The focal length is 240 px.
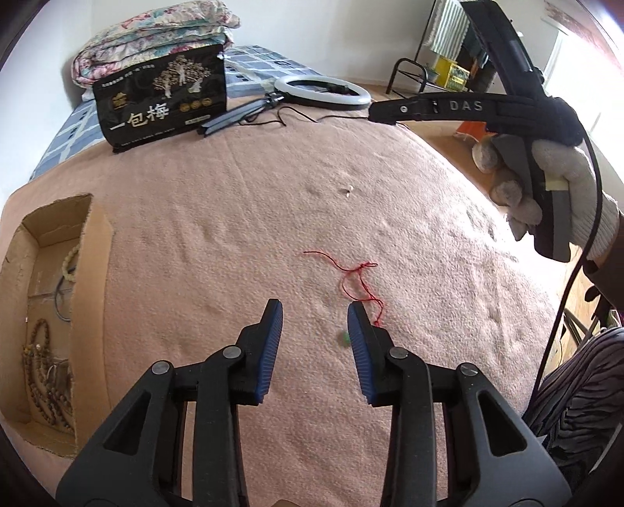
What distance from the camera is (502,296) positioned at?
0.26 m

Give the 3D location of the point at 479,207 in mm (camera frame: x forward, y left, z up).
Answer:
(363, -307, 71)

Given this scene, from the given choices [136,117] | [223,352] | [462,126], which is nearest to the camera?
[223,352]

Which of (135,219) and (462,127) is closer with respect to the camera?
(135,219)

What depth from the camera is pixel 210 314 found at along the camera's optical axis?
0.633ft

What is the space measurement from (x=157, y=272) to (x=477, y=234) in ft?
1.42

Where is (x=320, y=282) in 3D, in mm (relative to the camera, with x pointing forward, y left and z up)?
(230, -8, -35)

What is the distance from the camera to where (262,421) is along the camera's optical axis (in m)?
0.15

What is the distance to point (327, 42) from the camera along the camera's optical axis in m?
1.28

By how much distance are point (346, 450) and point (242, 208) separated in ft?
0.89

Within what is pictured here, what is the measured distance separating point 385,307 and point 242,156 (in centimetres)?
27.9

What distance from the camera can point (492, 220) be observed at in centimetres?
35.1

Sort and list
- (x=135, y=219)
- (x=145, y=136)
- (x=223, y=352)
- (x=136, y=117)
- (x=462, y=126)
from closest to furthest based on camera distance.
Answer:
(x=223, y=352) < (x=135, y=219) < (x=136, y=117) < (x=145, y=136) < (x=462, y=126)

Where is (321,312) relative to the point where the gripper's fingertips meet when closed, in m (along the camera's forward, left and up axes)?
(0.082, -0.008, -0.025)

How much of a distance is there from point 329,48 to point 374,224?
1.77 meters

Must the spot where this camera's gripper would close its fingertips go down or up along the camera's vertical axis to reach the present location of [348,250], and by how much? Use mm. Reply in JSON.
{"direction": "up", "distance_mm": 30}

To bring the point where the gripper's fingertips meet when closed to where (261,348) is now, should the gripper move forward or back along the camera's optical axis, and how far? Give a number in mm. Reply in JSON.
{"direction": "back", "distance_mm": 50}

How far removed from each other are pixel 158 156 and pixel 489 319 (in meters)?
0.53

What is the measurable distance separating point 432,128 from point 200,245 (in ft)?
5.56

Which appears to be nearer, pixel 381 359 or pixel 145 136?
pixel 381 359

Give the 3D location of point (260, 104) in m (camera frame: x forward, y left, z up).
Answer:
(0.404, 0.102, 0.275)

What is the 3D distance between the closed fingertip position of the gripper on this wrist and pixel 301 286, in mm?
95

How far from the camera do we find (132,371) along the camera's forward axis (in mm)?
146

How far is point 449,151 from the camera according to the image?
1.21 meters

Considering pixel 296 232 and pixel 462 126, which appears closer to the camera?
pixel 296 232

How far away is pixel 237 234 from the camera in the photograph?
0.814ft

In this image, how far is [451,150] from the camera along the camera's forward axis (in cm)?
123.1
